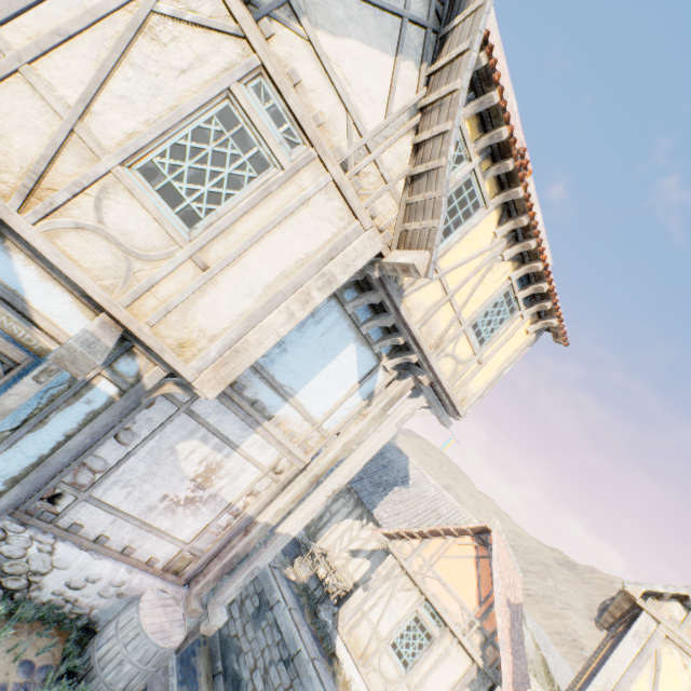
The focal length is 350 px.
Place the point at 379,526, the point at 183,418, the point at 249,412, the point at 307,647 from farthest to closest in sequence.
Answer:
the point at 379,526
the point at 307,647
the point at 249,412
the point at 183,418

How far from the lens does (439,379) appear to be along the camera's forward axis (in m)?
6.82

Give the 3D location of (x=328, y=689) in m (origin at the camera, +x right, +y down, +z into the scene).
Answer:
(-0.43, 8.90, 8.95)

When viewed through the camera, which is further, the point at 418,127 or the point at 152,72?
the point at 418,127

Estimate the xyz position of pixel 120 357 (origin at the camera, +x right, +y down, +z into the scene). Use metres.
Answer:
(-2.53, 0.14, 3.88)

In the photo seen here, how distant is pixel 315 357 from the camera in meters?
6.09

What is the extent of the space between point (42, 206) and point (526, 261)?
7480 mm

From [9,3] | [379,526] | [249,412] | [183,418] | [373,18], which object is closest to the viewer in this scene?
[9,3]

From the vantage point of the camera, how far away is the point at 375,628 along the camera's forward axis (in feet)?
35.5

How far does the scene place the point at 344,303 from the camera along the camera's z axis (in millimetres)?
5996

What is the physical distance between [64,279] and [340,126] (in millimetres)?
3536

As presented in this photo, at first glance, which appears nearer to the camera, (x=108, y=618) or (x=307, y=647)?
(x=108, y=618)

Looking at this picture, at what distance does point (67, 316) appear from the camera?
141 inches

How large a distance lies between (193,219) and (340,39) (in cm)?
278

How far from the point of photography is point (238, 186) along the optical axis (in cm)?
379

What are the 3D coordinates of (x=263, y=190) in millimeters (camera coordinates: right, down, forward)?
(-916, -1740, 3881)

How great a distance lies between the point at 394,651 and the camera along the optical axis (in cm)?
1030

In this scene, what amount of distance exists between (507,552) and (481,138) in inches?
513

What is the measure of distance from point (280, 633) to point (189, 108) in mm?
12708

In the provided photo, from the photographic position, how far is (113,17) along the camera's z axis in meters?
3.06

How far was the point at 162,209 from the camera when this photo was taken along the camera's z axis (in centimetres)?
355

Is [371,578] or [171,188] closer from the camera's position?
[171,188]

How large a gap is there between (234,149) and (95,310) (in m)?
2.26
